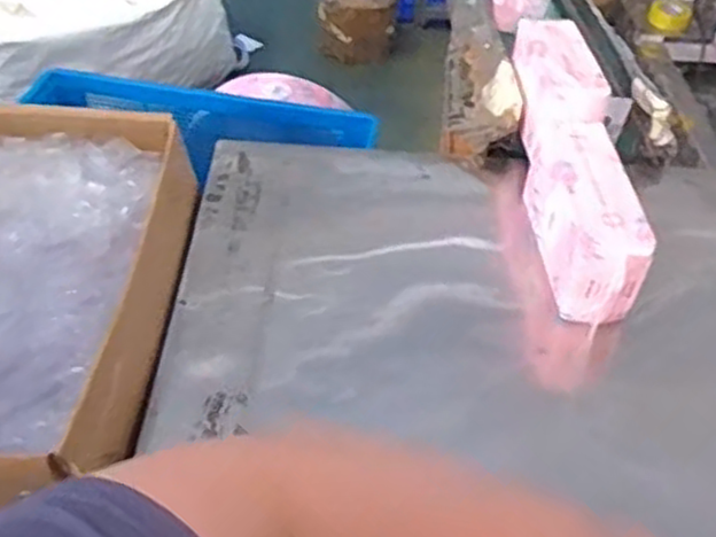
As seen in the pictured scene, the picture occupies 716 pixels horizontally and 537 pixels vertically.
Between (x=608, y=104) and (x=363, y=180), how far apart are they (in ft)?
1.209

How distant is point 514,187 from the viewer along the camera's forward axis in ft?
4.160

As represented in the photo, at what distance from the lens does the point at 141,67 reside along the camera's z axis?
2598mm

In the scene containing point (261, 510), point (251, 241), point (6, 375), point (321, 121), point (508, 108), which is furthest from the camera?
point (321, 121)

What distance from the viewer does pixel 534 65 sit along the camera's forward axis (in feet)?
4.027

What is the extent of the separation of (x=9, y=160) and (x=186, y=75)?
1.750 m

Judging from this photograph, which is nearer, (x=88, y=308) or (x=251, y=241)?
(x=88, y=308)

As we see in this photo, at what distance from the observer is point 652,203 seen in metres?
1.317

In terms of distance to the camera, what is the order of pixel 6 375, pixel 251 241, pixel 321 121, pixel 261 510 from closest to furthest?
1. pixel 261 510
2. pixel 6 375
3. pixel 251 241
4. pixel 321 121

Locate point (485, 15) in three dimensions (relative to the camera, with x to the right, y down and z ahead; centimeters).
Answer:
(26.0, -51.5, 165.8)

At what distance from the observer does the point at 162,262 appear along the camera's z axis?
101.2cm

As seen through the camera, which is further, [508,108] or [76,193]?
[508,108]

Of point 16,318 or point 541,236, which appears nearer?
point 16,318

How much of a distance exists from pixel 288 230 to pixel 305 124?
89.8 centimetres

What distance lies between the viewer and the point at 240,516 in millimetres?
370

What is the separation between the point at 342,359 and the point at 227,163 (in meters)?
0.394

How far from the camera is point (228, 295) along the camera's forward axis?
105.0 centimetres

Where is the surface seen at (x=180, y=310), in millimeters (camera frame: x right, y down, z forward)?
(-219, 51, 1023)

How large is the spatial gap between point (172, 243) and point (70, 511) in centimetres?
74.7

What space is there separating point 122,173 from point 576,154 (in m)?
0.612

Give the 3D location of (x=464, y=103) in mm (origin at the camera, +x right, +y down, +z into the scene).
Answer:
(176, -274, 1357)

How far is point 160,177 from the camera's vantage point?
106.1cm

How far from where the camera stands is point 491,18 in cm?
163.5
